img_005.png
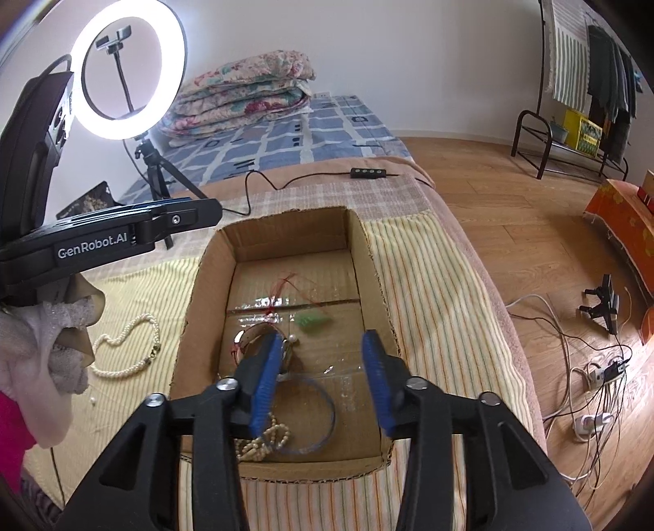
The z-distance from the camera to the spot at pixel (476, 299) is 24.2 centimeters.
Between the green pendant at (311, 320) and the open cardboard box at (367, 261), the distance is 8.3 centimeters.
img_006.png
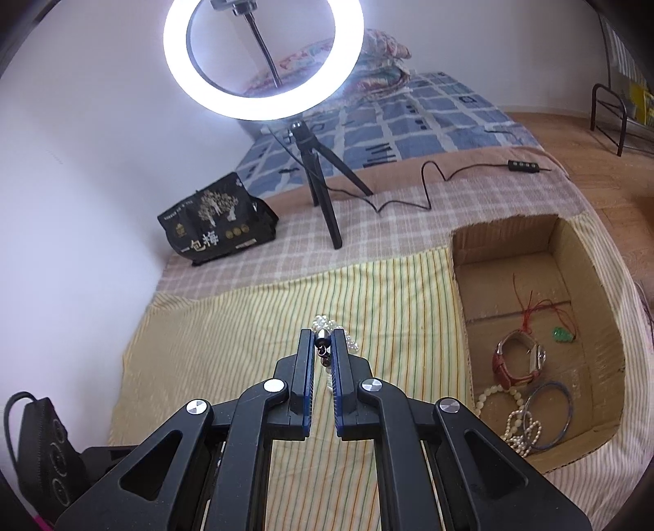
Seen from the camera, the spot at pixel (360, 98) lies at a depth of 84.9 centimeters.
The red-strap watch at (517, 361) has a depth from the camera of 18.8 centimeters.
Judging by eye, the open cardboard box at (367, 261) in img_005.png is 23.2 centimeters from the camera.
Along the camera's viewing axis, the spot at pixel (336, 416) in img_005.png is 18.6 centimeters out.
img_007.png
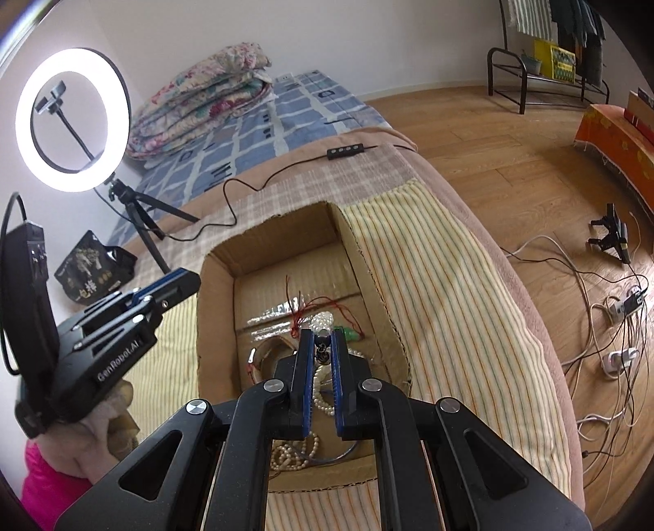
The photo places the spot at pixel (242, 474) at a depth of 4.0 centimeters.
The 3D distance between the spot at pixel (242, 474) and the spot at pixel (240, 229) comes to 38.9 centimeters.
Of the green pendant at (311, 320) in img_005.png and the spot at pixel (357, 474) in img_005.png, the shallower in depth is the spot at pixel (357, 474) in img_005.png.
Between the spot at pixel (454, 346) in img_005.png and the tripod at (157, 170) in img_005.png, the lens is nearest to the spot at pixel (454, 346) in img_005.png.
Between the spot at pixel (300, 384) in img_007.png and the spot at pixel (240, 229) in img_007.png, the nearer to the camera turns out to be the spot at pixel (300, 384) in img_007.png.
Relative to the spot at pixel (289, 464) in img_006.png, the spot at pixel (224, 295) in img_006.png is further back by 20.0 centimeters.
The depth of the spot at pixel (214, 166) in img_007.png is 62.7 centimeters.
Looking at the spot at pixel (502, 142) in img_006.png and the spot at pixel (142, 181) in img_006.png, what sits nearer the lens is the spot at pixel (502, 142) in img_006.png.
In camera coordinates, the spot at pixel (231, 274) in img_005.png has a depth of 30.3 centimeters.
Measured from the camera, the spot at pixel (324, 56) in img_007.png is 105.1 centimeters away.
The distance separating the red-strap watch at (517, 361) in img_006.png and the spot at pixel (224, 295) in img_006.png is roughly 44.3 centimeters.
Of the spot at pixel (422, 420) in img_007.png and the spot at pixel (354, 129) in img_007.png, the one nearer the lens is the spot at pixel (422, 420) in img_007.png.
